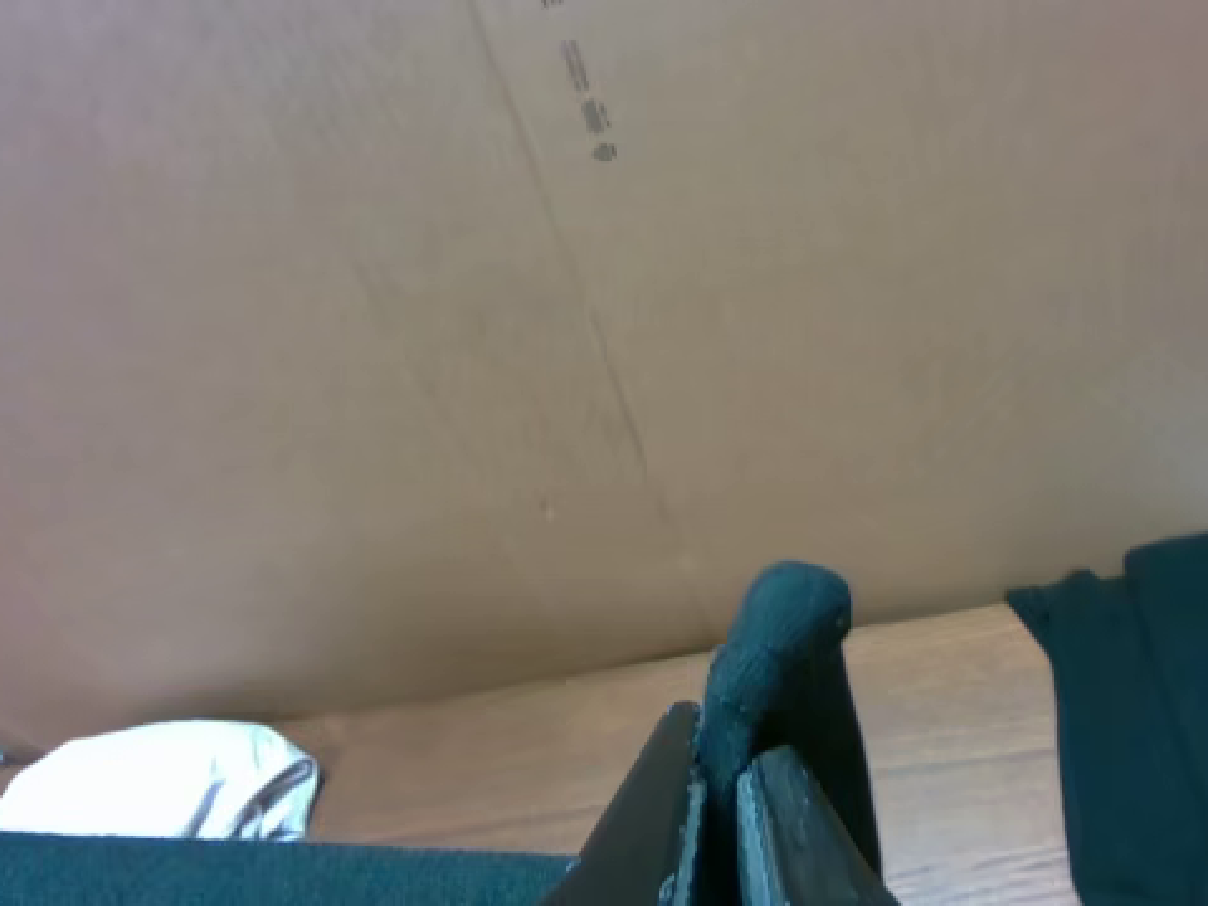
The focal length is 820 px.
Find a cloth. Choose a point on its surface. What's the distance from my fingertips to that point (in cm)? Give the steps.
Where the fingertips would meet: pixel (718, 749), depth ≈ 9.5 cm
Cloth: pixel (182, 778), depth ≈ 78.8 cm
Forward = object depth − fingertip depth = 78.8 − 9.5 = 69.3 cm
Right of the fingertips ≈ -52.3 cm
Down from the fingertips ≈ 28.6 cm
Total distance = √(forward² + right² + down²) = √(69.3² + (-52.3)² + 28.6²) = 91.4 cm
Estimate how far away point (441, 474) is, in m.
0.706
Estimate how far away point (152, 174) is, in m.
0.525
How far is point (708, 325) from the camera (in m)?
0.633
